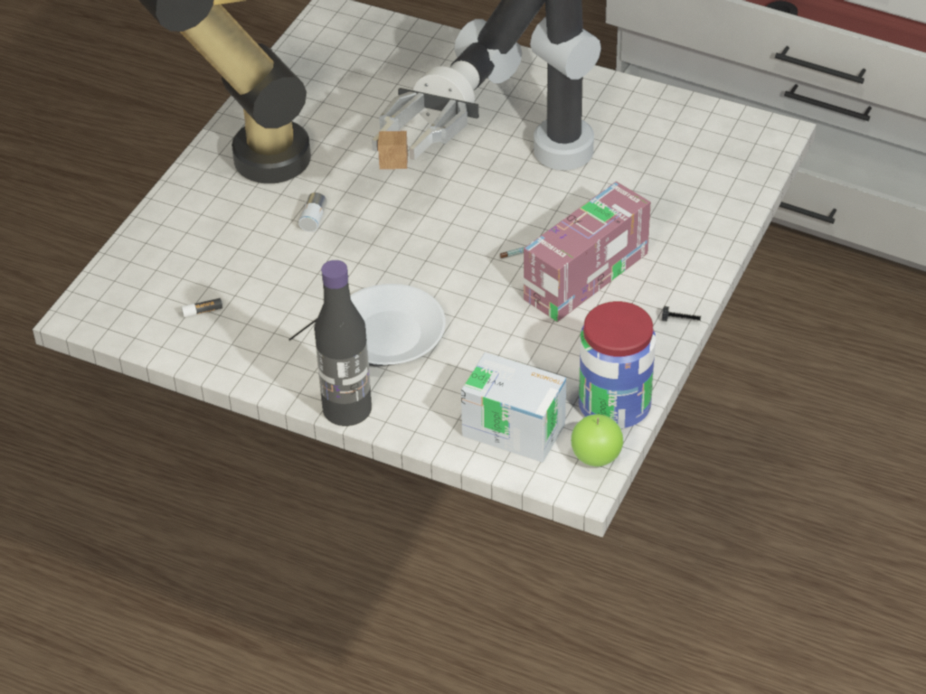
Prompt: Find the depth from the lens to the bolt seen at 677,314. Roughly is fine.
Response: 2.6 m

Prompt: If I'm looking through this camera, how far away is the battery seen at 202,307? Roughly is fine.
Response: 2.6 m

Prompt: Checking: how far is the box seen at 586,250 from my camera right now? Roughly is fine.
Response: 2.5 m

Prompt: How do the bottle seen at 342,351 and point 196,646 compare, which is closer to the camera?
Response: The bottle seen at 342,351

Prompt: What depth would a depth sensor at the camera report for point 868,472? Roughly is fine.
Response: 3.6 m

